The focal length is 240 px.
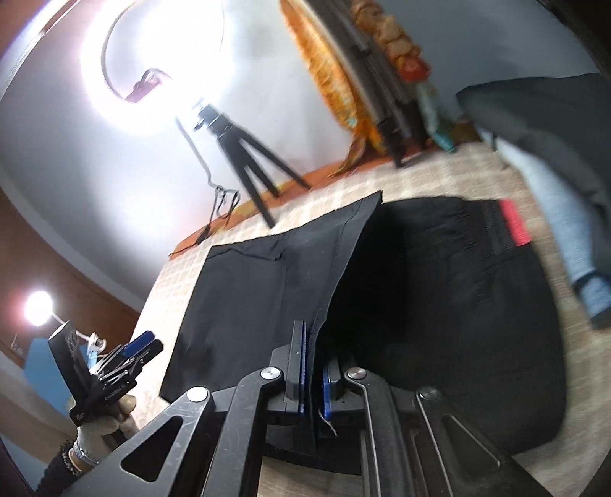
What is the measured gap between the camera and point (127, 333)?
3.822 feet

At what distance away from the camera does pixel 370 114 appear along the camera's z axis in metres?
0.219

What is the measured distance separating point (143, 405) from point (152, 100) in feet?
1.543

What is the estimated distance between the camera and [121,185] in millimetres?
470

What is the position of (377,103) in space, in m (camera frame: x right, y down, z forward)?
(0.075, -0.172, 0.205)

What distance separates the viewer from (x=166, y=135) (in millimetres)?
330

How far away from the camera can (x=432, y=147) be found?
23.6cm

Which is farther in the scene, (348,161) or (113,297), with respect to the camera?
(113,297)

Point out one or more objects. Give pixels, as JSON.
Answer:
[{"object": "pants", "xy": [267, 290]}, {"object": "red label", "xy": [515, 224]}]

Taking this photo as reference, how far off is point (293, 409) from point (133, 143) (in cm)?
55.2

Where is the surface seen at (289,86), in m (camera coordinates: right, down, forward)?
(-0.025, -0.243, 0.260)

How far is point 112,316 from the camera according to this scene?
3.620 ft

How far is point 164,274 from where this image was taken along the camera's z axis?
0.541 metres

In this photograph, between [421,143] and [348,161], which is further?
[348,161]

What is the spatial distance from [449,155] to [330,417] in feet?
0.884

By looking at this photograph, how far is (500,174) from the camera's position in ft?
0.509

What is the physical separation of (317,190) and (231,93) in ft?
0.671

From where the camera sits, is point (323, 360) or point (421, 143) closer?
point (323, 360)
